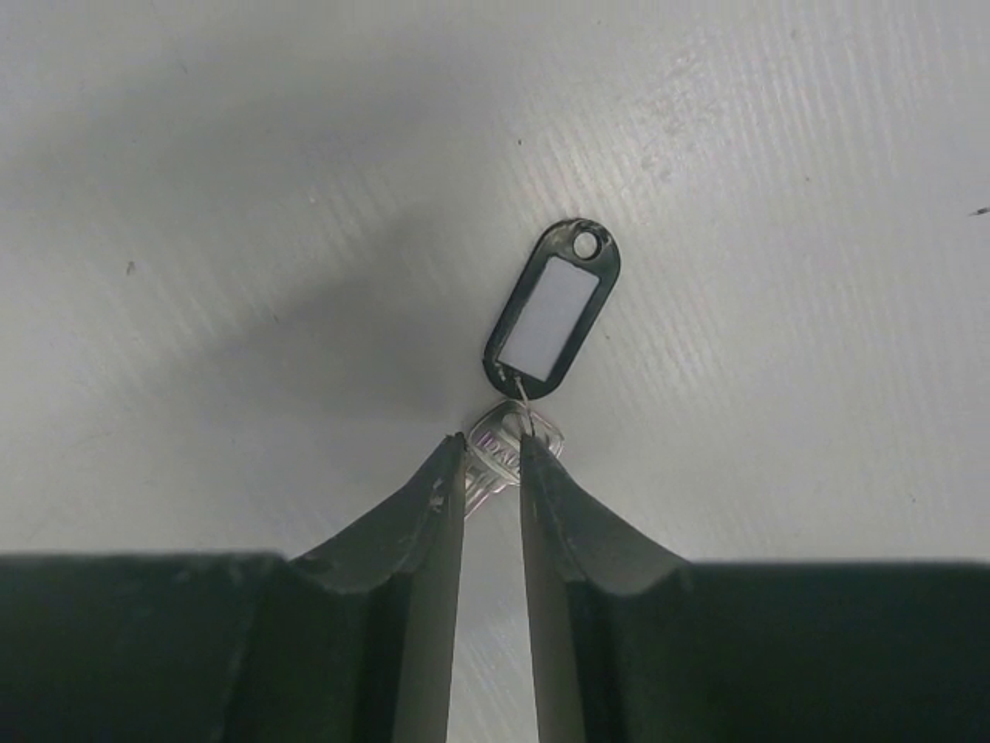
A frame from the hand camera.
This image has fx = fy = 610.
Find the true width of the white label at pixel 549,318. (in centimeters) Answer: 1.3 centimeters
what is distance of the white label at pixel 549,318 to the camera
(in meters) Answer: 0.153 meters
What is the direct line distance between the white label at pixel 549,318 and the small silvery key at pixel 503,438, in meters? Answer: 0.034 meters
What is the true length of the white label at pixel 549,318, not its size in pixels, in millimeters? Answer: 29 millimeters
